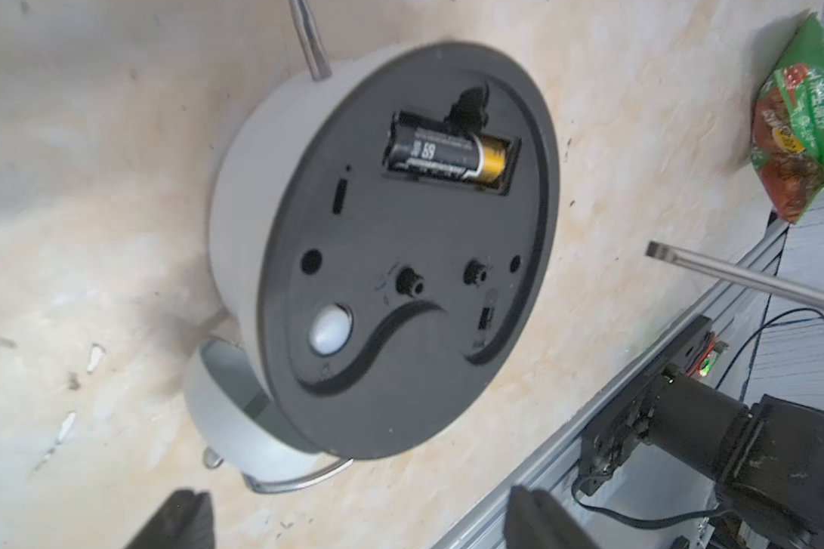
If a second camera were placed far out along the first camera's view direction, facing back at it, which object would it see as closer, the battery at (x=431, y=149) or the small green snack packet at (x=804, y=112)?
the small green snack packet
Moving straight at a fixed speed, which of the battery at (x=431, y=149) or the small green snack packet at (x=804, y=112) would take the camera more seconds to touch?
the small green snack packet
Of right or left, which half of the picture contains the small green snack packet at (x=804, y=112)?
right
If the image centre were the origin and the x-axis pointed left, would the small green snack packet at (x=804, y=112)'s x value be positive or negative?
negative
